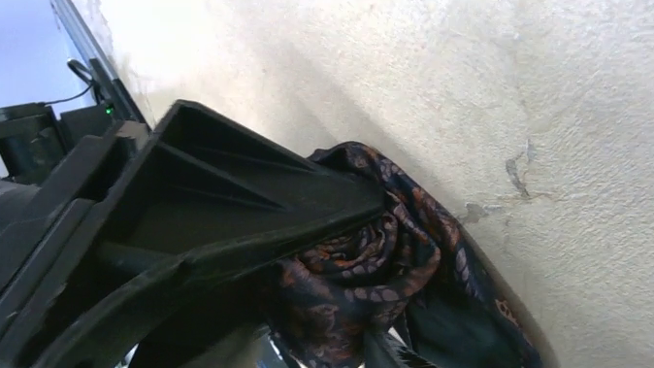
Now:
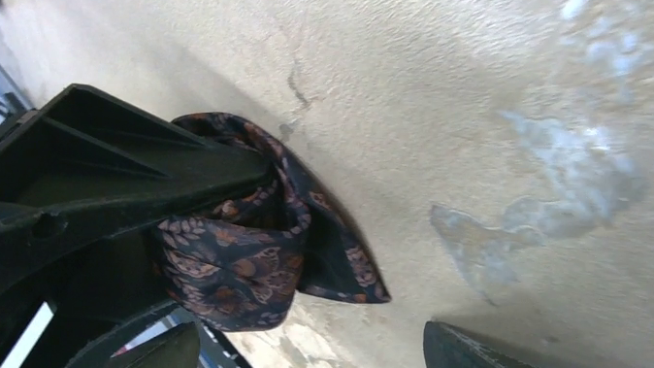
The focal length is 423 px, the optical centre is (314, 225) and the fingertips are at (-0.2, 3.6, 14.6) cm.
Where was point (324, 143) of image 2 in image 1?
[536, 245]
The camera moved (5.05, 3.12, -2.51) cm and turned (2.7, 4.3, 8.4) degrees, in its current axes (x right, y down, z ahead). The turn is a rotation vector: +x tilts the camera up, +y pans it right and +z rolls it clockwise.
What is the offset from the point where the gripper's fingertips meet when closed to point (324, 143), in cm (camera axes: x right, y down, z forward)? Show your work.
In image 1: (536, 245)
Lens distortion: small
Without the rotation = (536, 245) rotated by (-2.7, -4.3, -8.4) degrees = (499, 235)
Parallax in x = 499 − 324 = 175 px
Pixels from centre = 499 − 314 = 185 px
Depth = (focal length × move right − pixels from centre × move ahead) ÷ parallax = (423 × 5.05 − 185 × (-2.51)) ÷ 175 = (2136.15 − (-464.35)) ÷ 175 = 2600.5 ÷ 175 = 14.9 cm
Right of the camera = (x − centre x) × depth ÷ focal length = (324 − 314) × 14.9 ÷ 423 = 0.4 cm
Down from the camera = (y − centre y) × depth ÷ focal length = (143 − 225) × 14.9 ÷ 423 = -2.9 cm
Offset = (right, down, depth) − fingertips = (0.4, -2.9, 14.9) − (-0.2, 3.6, 14.6) = (0.6, -6.5, 0.3) cm
Between the fingers? no
